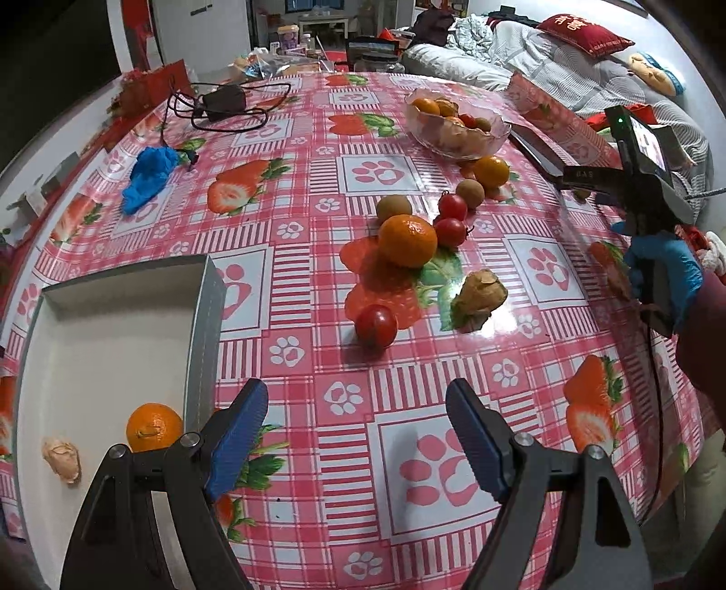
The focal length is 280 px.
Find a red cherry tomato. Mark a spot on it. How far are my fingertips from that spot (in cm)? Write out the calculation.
Where the fingertips would meet: at (355, 382), depth ≈ 13.1 cm
Red cherry tomato: at (376, 324), depth ≈ 14.3 cm
Forward = object depth - fingertip depth = 14.3 - 13.1 = 1.2 cm
Right of the fingertips ≈ 1.1 cm
Down from the fingertips ≈ -2.7 cm
Distance = √(forward² + right² + down²) = √(1.2² + 1.1² + (-2.7)²) = 3.2 cm
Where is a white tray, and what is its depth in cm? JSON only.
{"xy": [122, 339], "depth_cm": 14.9}
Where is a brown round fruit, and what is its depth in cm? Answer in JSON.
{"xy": [470, 191], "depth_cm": 20.3}
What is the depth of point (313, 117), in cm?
30.4
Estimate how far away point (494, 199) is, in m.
0.23
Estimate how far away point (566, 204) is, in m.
0.24
